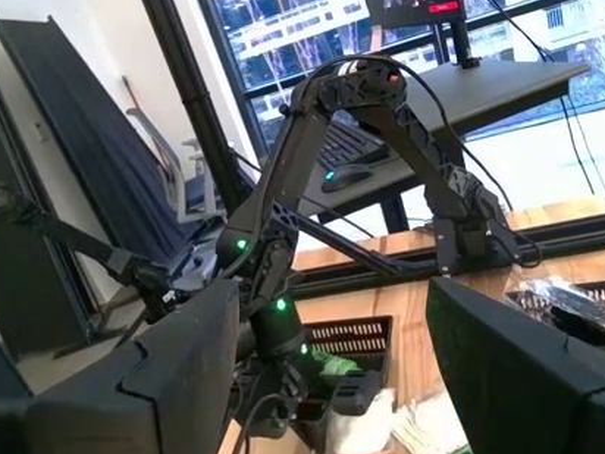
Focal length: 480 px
In camera coordinates, pixel x=417, y=394 has a depth of 587 millimeters.
In camera coordinates, pixel x=122, y=221 has a depth of 2939 millimeters.
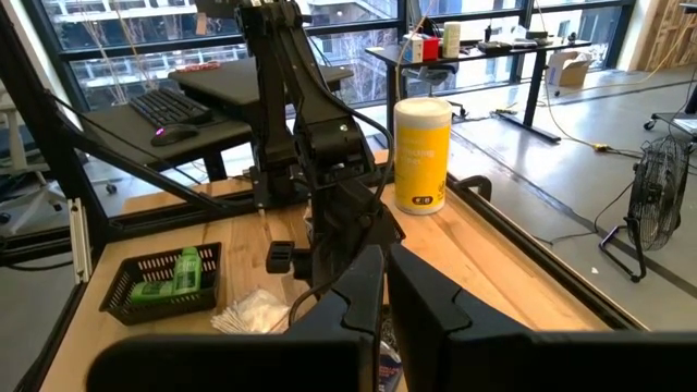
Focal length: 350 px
In camera coordinates, pixel x=645, y=262 has a depth of 1743 millimeters.
In camera coordinates, pixel x=77, y=252 has a depth of 620 millimeters.
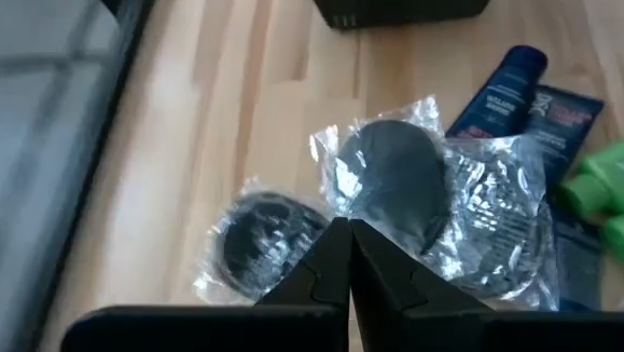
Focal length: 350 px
In camera coordinates, pixel x=560, y=201 has a depth of 202 millimeters.
In camera coordinates, pixel x=122, y=141 has a depth of 329 millimeters.
